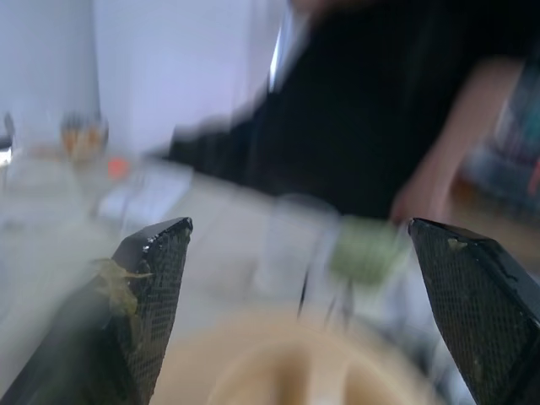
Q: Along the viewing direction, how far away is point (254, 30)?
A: ~92.5cm.
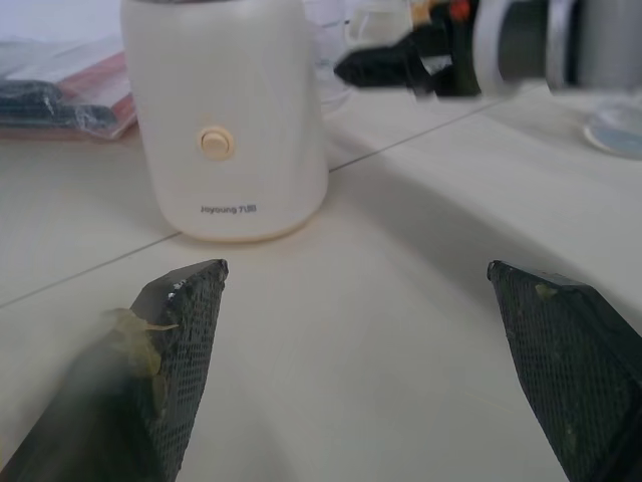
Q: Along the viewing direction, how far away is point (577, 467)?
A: ~6.6cm.
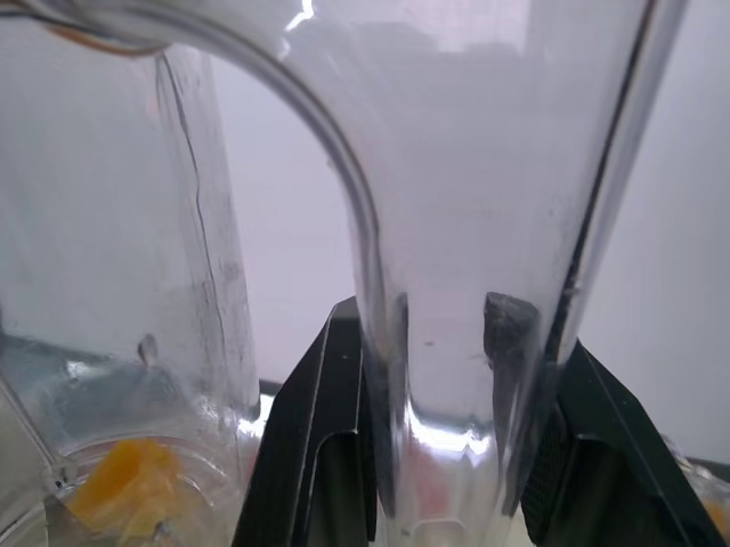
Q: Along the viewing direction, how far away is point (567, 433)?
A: ~6.1cm.
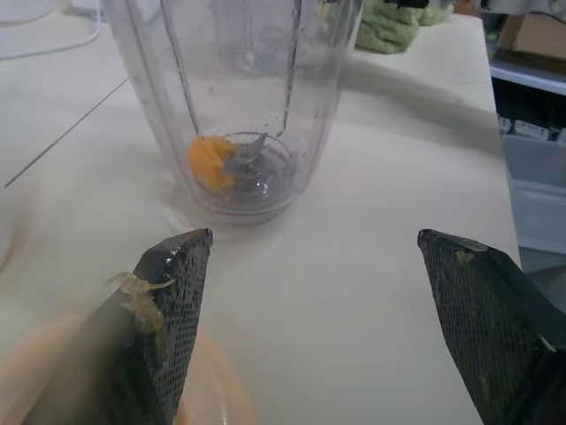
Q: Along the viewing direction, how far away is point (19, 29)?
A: ~42.2cm.
